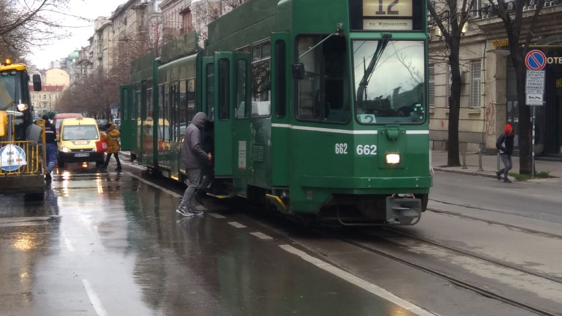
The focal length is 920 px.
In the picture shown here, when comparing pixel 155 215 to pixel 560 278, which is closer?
pixel 560 278

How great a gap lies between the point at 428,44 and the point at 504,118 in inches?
1100

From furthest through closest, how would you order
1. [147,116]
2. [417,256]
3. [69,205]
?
[147,116] > [69,205] > [417,256]

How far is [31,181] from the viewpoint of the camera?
17.9 metres

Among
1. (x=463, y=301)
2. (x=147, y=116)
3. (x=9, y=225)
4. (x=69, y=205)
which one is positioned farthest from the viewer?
(x=147, y=116)

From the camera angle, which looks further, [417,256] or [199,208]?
[199,208]

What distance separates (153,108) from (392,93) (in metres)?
13.1

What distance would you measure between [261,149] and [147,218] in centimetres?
314

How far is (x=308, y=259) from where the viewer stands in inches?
439

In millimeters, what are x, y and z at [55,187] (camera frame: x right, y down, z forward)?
(-5848, 784, 23652)

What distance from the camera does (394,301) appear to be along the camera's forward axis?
8.66 m

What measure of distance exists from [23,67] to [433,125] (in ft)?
93.8

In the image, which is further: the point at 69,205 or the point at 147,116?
the point at 147,116

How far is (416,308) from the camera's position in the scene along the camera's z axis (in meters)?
8.33

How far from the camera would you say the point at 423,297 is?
29.2ft

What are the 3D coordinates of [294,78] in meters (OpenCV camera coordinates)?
(0.18, -1.07, 12.27)

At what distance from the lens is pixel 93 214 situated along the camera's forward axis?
1679 cm

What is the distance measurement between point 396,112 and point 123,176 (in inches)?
669

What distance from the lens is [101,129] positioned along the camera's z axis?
48.3 meters

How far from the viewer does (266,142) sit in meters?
13.7

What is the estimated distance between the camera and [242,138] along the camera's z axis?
598 inches

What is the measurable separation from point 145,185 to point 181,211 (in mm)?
7947

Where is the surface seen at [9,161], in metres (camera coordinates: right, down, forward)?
(-5.36, 0.07, 17.94)
